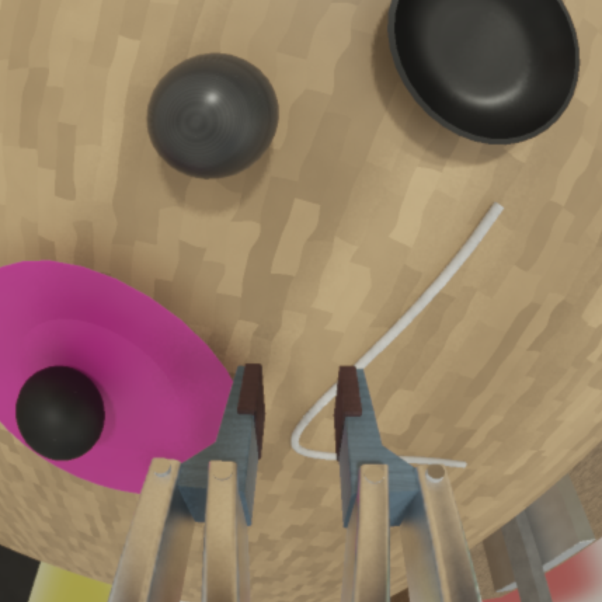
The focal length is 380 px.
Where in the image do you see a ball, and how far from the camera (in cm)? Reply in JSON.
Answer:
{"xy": [212, 115], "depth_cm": 12.5}

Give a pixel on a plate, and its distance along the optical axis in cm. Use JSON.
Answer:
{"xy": [108, 344], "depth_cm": 24.6}

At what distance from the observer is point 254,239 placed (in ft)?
0.693

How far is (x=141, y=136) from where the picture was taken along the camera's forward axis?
0.585ft

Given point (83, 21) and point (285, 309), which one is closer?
point (83, 21)

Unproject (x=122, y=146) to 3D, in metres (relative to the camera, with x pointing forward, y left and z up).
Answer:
(0.180, 0.095, 0.085)

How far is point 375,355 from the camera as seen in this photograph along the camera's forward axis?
0.812 ft

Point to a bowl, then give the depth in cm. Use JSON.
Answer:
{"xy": [483, 44], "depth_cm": 14.7}

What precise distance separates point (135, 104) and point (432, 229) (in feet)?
0.574

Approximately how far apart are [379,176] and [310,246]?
0.179 ft

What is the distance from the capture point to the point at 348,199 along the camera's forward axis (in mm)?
199

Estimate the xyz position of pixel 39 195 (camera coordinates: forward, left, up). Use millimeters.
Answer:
(191, 158, 68)

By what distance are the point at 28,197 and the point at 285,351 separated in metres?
0.198

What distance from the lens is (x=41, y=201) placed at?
0.633ft

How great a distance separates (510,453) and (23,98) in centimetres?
48.7

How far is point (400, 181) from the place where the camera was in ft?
0.633

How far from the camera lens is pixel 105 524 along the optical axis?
1.390 feet

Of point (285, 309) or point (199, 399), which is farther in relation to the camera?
point (199, 399)

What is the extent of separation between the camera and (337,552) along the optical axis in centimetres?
44.5
